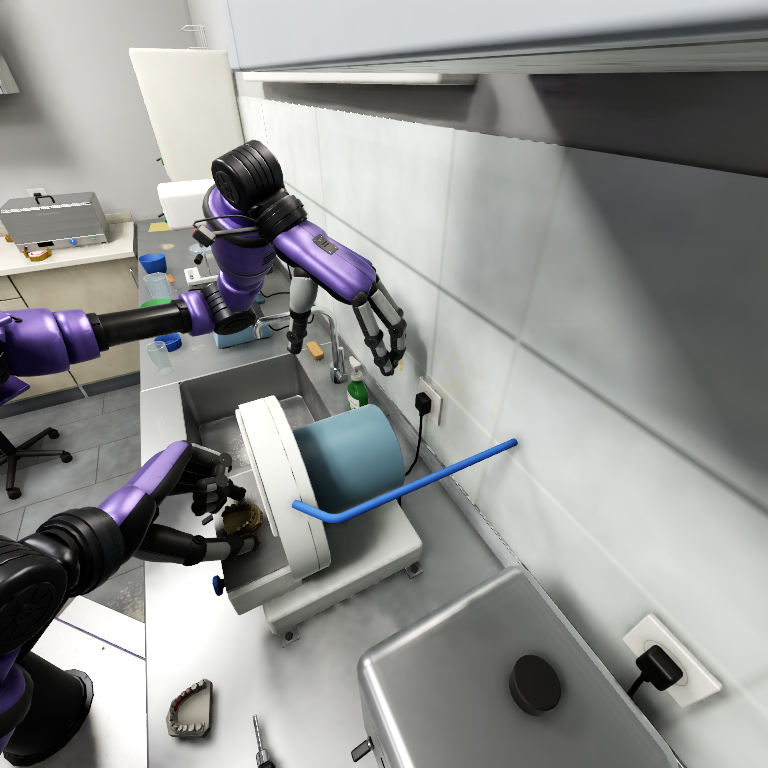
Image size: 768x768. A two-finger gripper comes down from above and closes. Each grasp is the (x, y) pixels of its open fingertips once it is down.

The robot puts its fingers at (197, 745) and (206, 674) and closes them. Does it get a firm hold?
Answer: Yes

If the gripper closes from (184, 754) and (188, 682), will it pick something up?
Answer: Yes

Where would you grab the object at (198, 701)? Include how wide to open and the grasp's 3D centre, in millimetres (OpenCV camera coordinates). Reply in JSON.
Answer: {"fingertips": [[168, 744], [215, 675]], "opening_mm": 90, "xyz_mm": [-291, 494, 581]}

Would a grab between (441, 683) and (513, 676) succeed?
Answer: No

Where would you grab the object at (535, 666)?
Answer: [[505, 656], [560, 724]]

